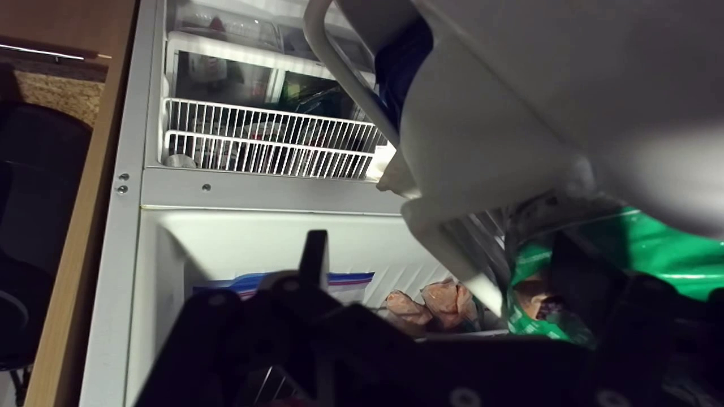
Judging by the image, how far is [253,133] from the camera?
1081 millimetres

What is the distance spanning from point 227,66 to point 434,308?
1048mm

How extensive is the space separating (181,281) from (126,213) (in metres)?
0.097

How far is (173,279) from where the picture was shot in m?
0.450

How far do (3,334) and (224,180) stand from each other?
14.38 inches

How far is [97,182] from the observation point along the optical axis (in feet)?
1.516

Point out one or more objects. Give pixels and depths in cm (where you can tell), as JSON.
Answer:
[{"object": "blue strip", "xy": [351, 279], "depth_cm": 64.3}, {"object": "shiny green bag", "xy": [662, 249]}]

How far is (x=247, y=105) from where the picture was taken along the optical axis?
1.436 metres

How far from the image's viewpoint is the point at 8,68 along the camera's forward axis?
0.634 metres

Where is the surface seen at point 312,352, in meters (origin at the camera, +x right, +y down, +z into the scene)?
(-0.013, 0.036, 0.100)

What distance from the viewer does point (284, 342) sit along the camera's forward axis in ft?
0.378

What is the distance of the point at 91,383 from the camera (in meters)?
0.302

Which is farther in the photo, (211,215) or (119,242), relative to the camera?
(211,215)

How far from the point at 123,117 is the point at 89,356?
13.60 inches

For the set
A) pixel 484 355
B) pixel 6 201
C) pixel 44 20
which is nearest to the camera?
pixel 484 355

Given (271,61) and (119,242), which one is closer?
(119,242)

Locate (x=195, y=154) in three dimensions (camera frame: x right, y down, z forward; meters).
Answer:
(-0.376, -0.111, 0.921)

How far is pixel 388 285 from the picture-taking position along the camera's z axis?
69.5 centimetres
